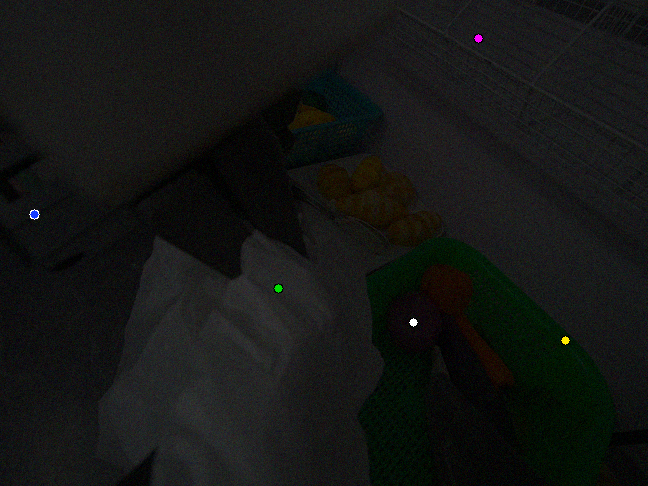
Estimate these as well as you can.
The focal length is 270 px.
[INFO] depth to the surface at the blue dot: 7 centimetres.
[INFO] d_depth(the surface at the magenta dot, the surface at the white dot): 5 centimetres.
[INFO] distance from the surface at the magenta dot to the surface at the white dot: 42 centimetres.
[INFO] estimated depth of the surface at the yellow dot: 34 centimetres.
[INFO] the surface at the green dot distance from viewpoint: 7 centimetres.
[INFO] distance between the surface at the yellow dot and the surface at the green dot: 42 centimetres.
